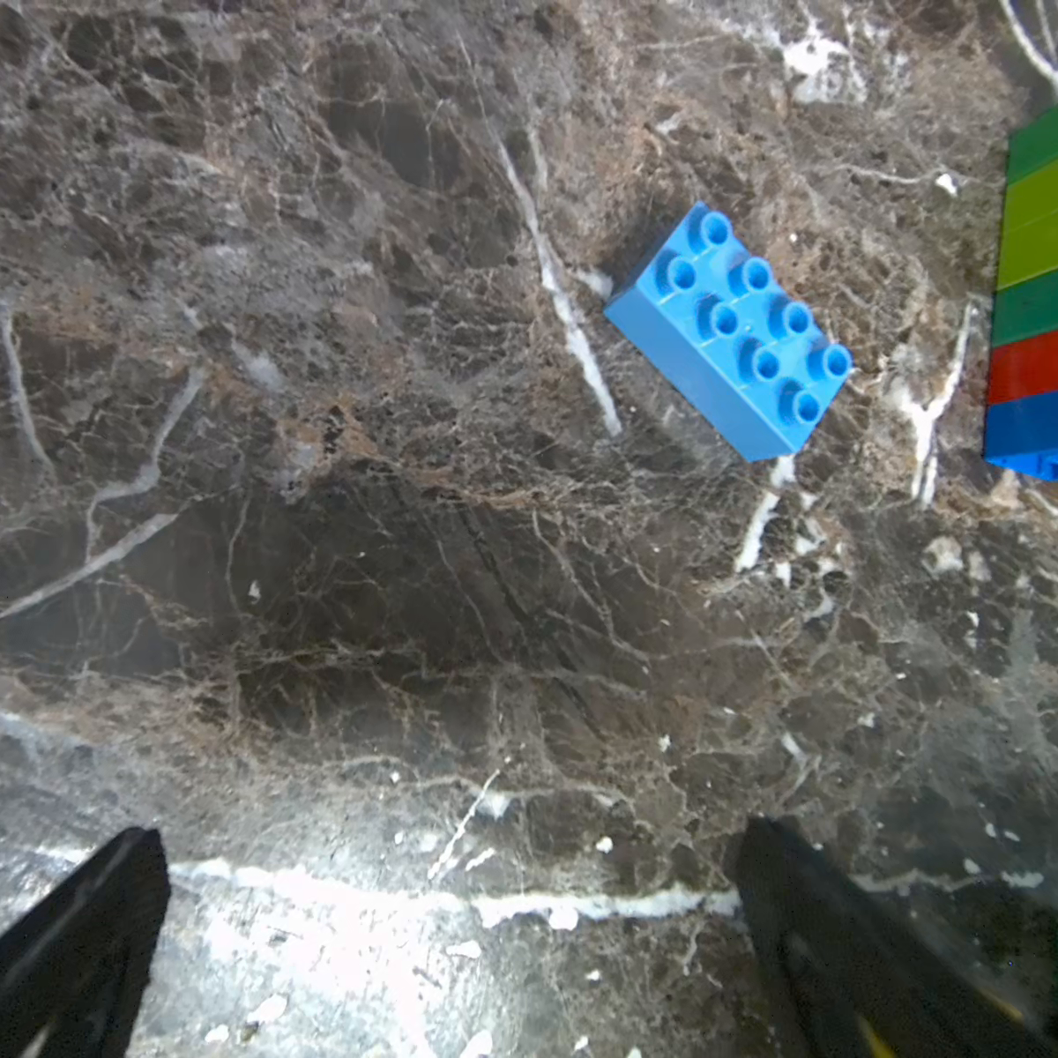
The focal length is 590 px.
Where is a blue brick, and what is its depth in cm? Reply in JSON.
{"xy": [702, 310], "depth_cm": 15.8}
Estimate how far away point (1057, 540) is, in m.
0.21
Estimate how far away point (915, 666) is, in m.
0.19
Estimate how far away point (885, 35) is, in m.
0.21
